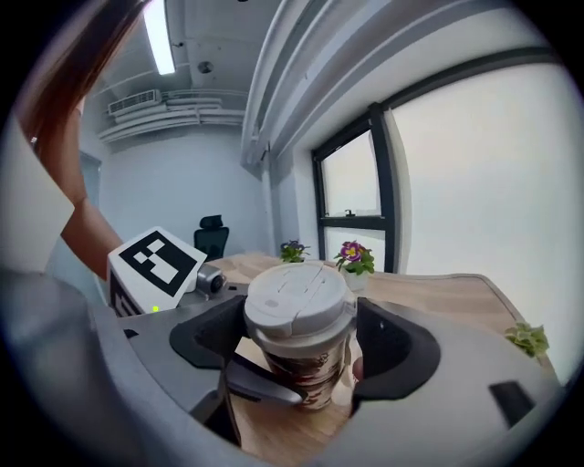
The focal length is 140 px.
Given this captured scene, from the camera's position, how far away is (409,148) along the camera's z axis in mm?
663

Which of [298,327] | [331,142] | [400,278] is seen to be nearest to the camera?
[298,327]

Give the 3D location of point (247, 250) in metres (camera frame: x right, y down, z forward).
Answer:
(-0.894, 0.324, 2.360)

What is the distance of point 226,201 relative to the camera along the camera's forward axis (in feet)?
7.061

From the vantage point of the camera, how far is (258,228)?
2.414 metres

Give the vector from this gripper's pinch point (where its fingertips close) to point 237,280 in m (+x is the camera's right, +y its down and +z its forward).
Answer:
(-0.248, 0.152, 0.432)

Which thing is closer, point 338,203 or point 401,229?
point 401,229

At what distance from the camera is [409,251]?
0.791 metres

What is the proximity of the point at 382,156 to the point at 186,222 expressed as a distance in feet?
8.763

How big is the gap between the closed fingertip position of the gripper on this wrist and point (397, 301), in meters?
0.367

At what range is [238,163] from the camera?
2.170m

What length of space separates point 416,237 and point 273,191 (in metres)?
1.967

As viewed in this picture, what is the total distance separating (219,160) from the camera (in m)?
2.031

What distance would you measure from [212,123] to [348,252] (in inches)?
109.62

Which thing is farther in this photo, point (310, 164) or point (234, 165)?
point (234, 165)

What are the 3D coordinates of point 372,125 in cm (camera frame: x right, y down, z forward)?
(54.6, -78.1, 78.1)

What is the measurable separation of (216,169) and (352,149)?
2.127m

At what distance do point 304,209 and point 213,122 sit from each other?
2.133 meters

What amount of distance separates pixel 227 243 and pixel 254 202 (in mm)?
838

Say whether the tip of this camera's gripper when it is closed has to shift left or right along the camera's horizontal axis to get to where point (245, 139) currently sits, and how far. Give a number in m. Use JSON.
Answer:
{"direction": "left", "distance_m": 0.641}

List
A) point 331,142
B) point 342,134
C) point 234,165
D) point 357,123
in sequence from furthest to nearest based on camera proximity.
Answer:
1. point 234,165
2. point 331,142
3. point 342,134
4. point 357,123

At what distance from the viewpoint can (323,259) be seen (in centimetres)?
171.0

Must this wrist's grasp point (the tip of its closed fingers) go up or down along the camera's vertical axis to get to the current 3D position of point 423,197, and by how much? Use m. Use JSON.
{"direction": "up", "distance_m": 0.267}

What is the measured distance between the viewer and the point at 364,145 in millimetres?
955

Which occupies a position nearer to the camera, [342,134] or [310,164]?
[342,134]

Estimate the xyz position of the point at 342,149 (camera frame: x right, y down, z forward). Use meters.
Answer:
(0.431, -0.803, 1.178)

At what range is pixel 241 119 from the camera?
71.07 inches
